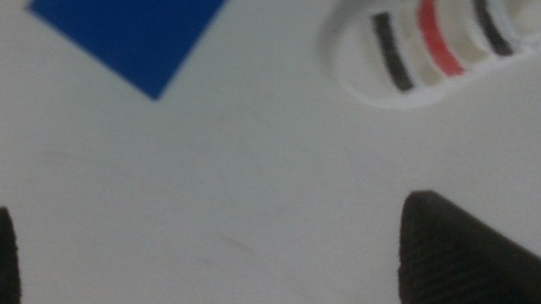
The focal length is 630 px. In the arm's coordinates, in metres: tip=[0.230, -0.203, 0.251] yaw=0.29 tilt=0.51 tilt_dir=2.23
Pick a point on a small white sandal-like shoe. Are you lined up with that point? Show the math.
Small white sandal-like shoe: at (430, 38)
Spot straight below the gripper: (288, 187)
Error right in the picture: about 0.072 m
Error up in the picture: about 0.073 m
Picture right, in the arm's axes = (cos(yaw), sin(yaw)) = (cos(0.29), sin(0.29)) = (0.958, 0.286)
Picture up, in the arm's axes = (-sin(yaw), cos(yaw)) = (-0.286, 0.958)
Move = error right * picture right + error up * picture up = 0.072 * (0.958, 0.286) + 0.073 * (-0.286, 0.958) = (0.048, 0.091) m
Goal = tip + move = (0.230, -0.203) + (0.048, 0.091) = (0.278, -0.112) m
Distance to move = sqrt(0.048^2 + 0.091^2) = 0.103 m
Lined up (within 0.02 m)? 0.103 >= 0.02, so no
